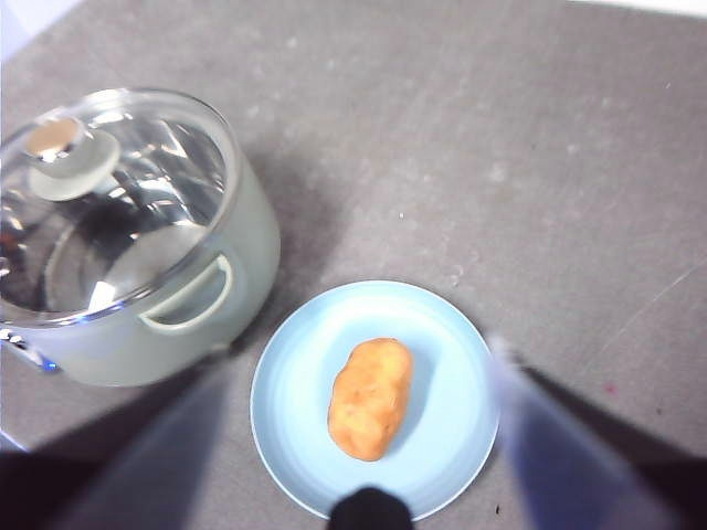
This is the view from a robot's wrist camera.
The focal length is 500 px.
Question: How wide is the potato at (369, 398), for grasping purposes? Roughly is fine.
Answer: ~6 centimetres

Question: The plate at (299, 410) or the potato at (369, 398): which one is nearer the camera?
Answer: the potato

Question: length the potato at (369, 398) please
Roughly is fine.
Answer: ~9 centimetres

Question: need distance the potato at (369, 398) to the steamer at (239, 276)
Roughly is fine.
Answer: ~14 centimetres

